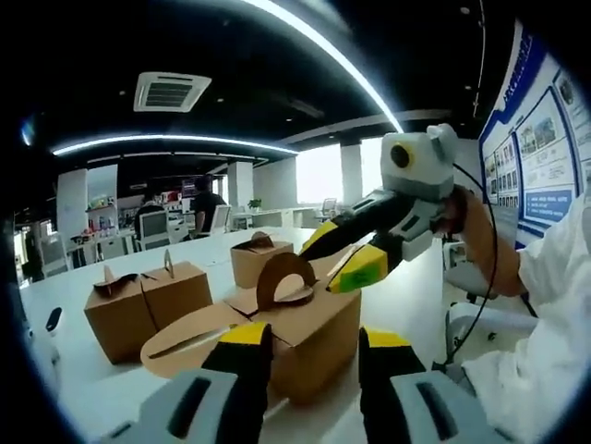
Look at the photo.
How far off is the brown paper box at (309,319) from whoever took this picture?
Estimated at 14 centimeters.
From the camera, how far is the surface at (288,141)?
Around 425 centimeters.
the camera and the surface at (275,300) less than 8 centimeters apart?
No.
In this picture, how far from the camera is the surface at (334,228)?
It's roughly 19 centimeters from the lens.
